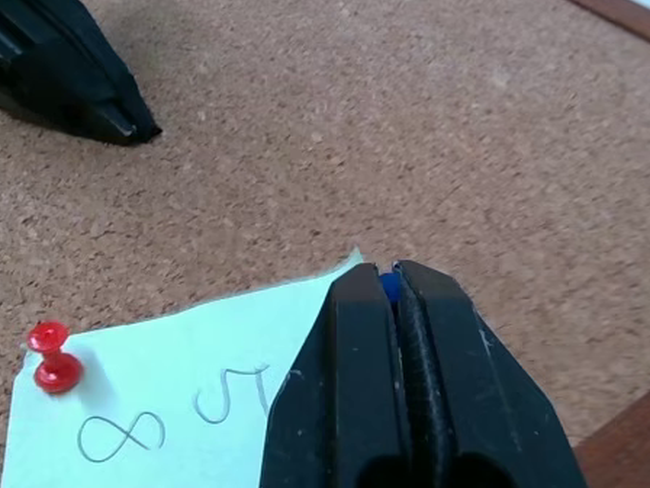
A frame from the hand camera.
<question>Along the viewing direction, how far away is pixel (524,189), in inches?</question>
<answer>5.8 inches</answer>
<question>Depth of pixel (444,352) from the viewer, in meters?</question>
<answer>0.071 meters</answer>
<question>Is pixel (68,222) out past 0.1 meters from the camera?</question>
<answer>yes</answer>
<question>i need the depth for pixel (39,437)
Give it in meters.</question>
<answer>0.104 meters</answer>
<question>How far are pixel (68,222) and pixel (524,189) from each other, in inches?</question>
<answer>4.5 inches</answer>
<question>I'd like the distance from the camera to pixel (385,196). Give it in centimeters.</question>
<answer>14.5 centimeters</answer>
